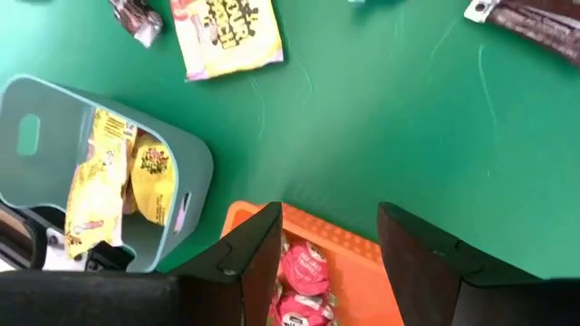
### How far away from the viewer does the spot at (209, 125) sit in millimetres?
233

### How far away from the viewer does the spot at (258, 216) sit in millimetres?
90

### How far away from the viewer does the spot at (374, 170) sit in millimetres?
203

